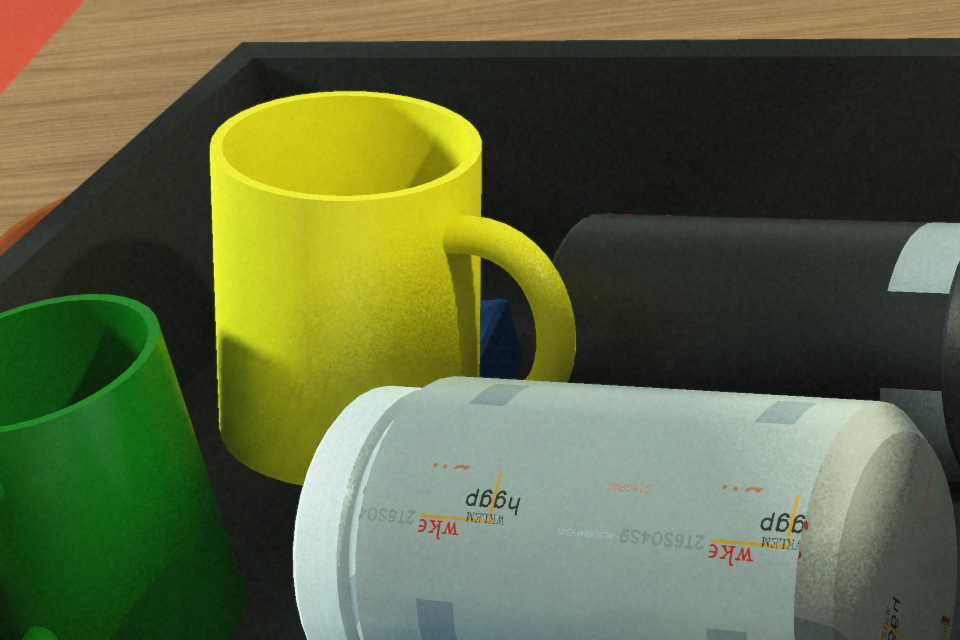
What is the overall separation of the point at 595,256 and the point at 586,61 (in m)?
0.113

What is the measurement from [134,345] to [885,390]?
7.80 inches

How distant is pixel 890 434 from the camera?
65.8 centimetres

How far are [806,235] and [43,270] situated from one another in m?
0.227

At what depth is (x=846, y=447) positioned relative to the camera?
2.124 feet

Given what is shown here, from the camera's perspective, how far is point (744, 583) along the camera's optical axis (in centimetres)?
63.9

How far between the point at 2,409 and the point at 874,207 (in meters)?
0.254

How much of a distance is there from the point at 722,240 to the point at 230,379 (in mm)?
133

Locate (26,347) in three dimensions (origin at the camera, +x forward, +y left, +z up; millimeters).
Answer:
(828, 121, -7)

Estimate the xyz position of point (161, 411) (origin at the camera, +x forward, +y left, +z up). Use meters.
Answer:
(0.788, 0.081, -0.023)

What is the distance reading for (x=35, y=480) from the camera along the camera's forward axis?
2.534 ft

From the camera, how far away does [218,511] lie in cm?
82.0

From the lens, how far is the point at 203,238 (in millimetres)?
952

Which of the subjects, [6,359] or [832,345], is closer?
[832,345]

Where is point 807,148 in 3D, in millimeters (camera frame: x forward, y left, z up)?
(891, -94, 49)

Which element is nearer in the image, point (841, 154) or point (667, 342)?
point (667, 342)

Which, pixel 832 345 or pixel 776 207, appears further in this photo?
pixel 776 207

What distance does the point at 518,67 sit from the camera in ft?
3.032

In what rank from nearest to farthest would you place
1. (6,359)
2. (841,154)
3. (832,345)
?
(832,345) < (6,359) < (841,154)

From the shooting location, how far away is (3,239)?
1.039 meters

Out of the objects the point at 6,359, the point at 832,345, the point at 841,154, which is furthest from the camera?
the point at 841,154

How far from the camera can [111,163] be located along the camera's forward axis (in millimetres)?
924

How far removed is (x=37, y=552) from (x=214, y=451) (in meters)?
0.130
